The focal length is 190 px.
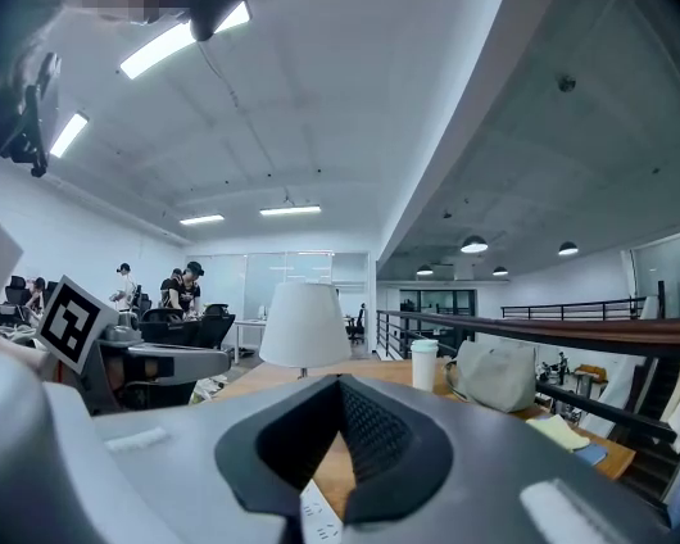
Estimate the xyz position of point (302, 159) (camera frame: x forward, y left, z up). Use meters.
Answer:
(3.192, 0.676, 2.017)

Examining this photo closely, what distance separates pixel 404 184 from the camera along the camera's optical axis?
2063 millimetres

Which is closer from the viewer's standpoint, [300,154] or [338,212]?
[300,154]

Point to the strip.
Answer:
(320, 517)

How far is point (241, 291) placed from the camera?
13.893 feet

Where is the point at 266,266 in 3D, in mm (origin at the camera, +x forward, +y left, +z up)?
(4356, 1716, 140)

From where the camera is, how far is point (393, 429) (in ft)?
0.194

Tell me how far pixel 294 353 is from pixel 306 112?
311.0cm

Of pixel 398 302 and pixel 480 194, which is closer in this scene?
pixel 480 194

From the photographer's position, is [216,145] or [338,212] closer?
[216,145]

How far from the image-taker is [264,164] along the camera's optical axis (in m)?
3.283

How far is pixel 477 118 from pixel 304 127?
8.289 feet

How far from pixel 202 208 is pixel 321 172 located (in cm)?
341.8

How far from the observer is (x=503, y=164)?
232.8 centimetres

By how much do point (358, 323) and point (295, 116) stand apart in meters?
4.728

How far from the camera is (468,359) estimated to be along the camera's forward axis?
551 mm

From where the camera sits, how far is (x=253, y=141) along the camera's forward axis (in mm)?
2735

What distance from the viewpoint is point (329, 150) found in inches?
117.77
